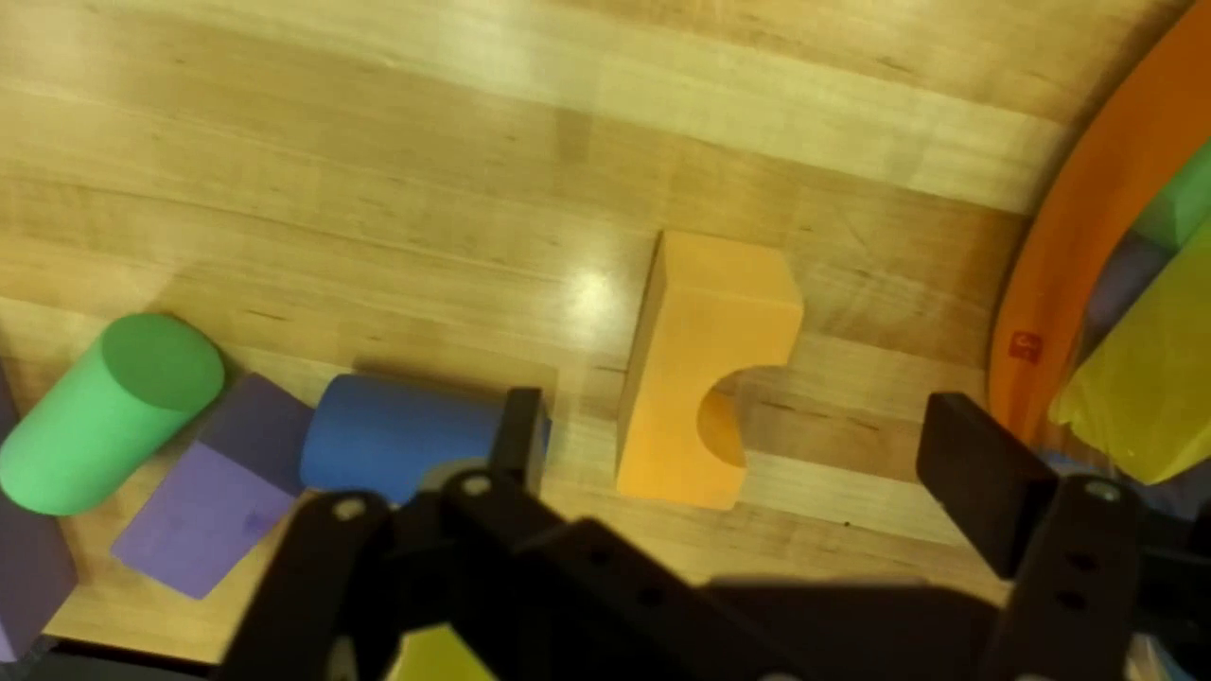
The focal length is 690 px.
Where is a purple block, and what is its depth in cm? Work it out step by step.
Pixel: (203, 520)
Edge pixels: (161, 582), (294, 398)
Span in the image = √((294 - 161)² + (582 - 398)²) = 227 px
Real span ≈ 8.1 cm
Distance = focal length · real span / span in the image = 690 · 8.1 / 227 = 24.6 cm
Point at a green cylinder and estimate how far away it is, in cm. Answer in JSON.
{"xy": [110, 411], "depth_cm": 21.0}
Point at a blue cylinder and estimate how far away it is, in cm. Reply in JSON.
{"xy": [402, 435], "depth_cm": 21.6}
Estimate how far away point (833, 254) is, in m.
0.214
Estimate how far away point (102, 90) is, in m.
0.199
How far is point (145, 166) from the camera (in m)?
0.210
